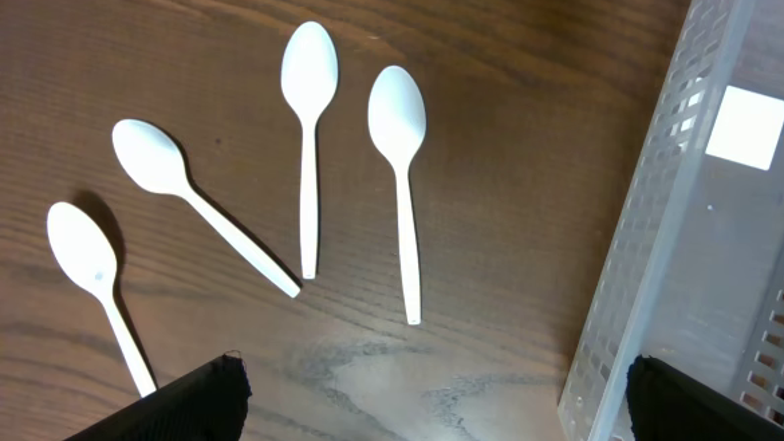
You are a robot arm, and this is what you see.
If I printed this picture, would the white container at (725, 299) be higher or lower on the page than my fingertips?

higher

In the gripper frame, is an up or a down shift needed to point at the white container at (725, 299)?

down

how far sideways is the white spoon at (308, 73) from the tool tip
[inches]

3.2 to the left

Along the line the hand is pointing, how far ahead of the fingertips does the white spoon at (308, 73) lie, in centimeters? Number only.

22.6

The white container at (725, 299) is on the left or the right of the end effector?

right

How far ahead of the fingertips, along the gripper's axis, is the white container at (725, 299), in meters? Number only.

0.160

